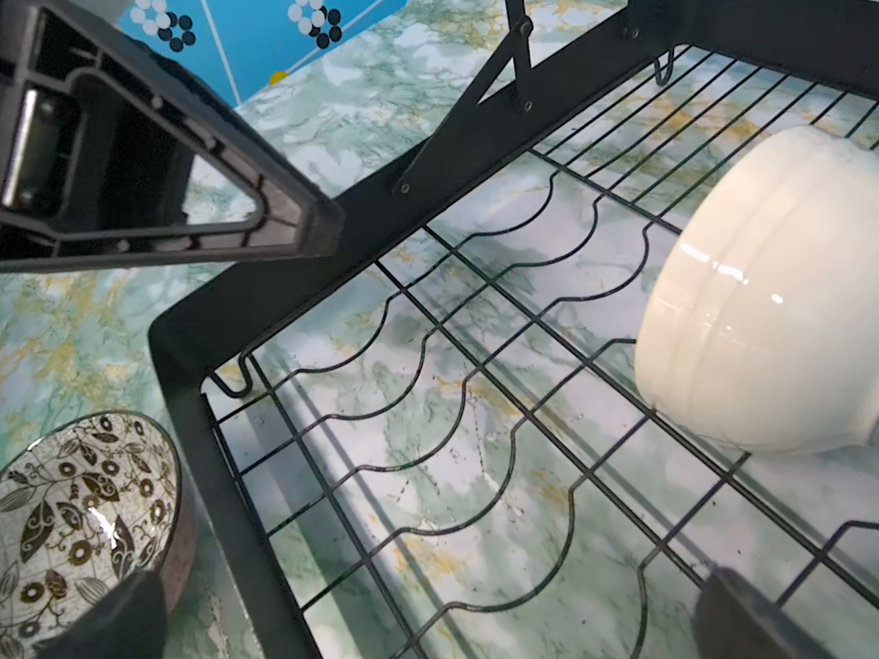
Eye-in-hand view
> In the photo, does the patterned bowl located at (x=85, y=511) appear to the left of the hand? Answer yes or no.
Yes.
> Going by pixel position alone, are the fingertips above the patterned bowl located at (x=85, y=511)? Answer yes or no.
No.
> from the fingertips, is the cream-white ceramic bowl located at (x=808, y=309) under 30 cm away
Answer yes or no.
Yes.
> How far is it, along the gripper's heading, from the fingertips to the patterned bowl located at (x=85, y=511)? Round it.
0.14 m ahead.
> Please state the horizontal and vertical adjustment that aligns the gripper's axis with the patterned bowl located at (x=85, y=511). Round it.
The gripper should go 0.17 m left and 0.13 m down.
